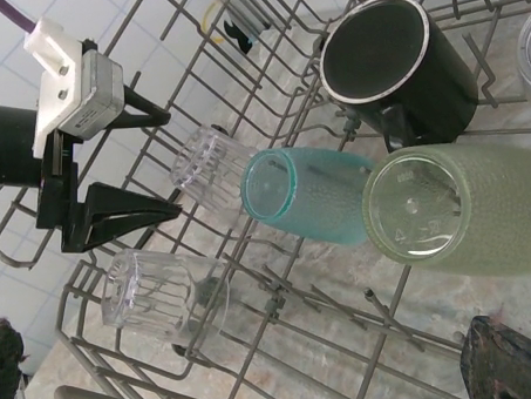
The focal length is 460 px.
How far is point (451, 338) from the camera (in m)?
0.309
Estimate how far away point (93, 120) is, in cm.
28.7
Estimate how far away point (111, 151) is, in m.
0.762
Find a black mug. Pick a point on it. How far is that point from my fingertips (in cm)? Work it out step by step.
Where the fingertips would meet: at (239, 343), depth ≈ 9.5 cm
Black mug: at (390, 63), depth ≈ 28.9 cm
Ahead = object depth − fingertip depth = 28.9 − 9.5 = 19.4 cm
Right of the fingertips ≈ 10.0 cm
Down from the fingertips ≈ -10.5 cm
Distance = √(ahead² + right² + down²) = √(19.4² + 10.0² + (-10.5)²) = 24.2 cm
